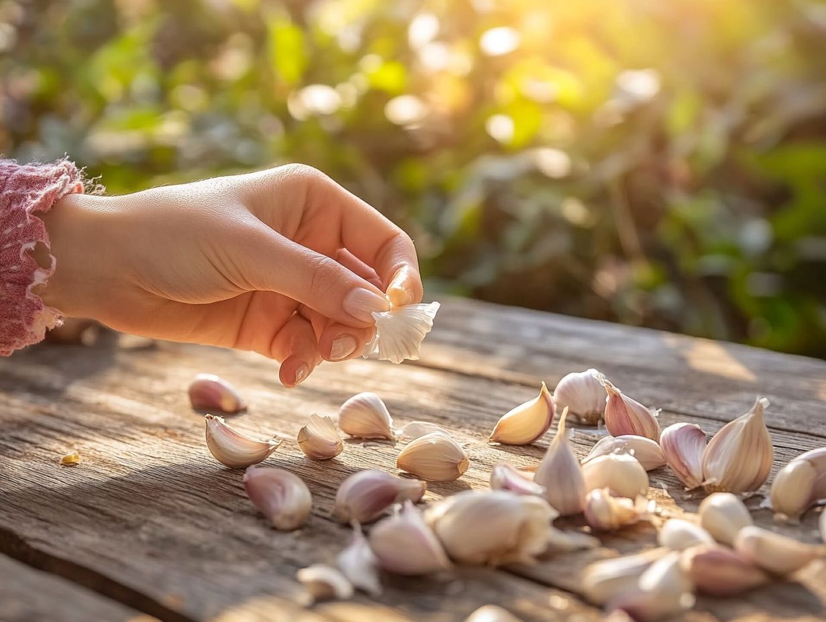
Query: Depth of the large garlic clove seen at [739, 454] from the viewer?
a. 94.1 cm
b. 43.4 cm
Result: b.
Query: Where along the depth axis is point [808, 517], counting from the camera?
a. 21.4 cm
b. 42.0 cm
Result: b.
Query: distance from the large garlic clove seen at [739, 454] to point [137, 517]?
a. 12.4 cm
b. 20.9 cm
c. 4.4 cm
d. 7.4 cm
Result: b.
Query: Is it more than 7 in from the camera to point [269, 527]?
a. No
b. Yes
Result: b.
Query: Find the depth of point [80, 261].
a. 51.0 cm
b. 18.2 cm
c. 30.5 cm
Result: a.
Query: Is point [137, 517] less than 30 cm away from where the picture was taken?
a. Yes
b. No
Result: b.
